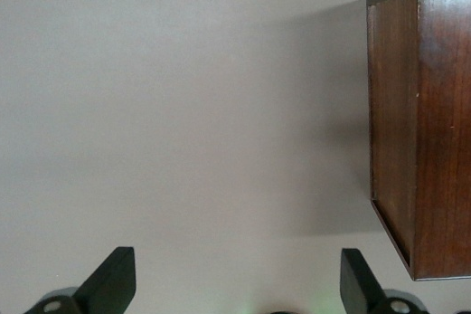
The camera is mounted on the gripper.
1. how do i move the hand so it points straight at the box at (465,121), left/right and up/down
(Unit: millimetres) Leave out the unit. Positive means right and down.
[228, -57]
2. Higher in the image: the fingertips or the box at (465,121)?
the box at (465,121)
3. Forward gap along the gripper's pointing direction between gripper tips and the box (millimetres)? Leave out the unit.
211
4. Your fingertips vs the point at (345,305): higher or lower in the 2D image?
higher
